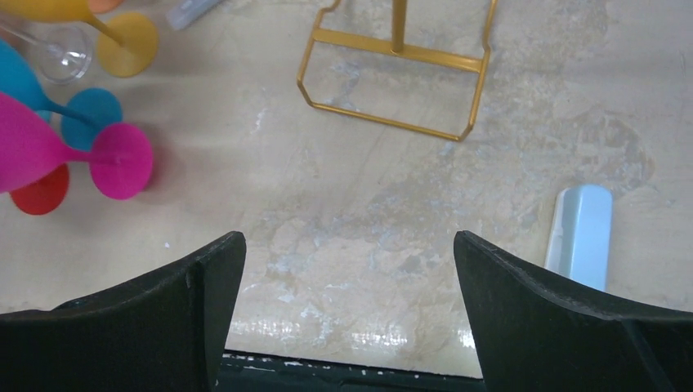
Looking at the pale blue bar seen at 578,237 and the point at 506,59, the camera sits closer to the pale blue bar seen at 578,237.
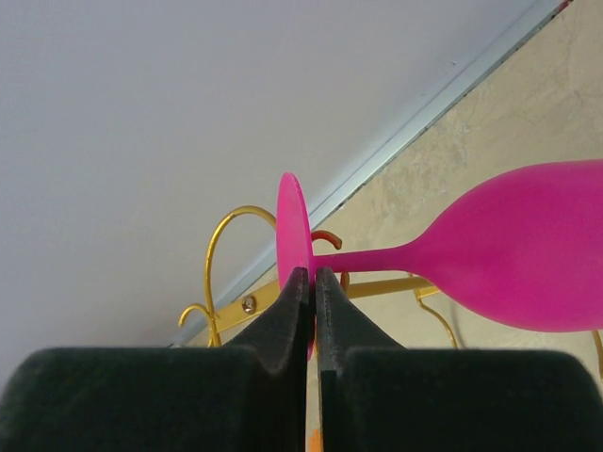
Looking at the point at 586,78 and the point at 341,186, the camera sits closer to the point at 586,78.
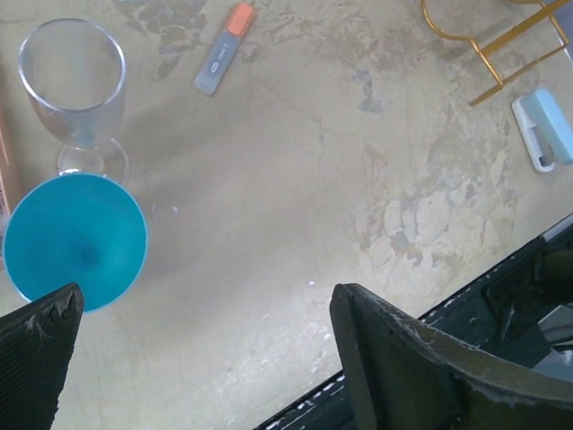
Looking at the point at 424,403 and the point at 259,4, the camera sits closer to the point at 424,403.
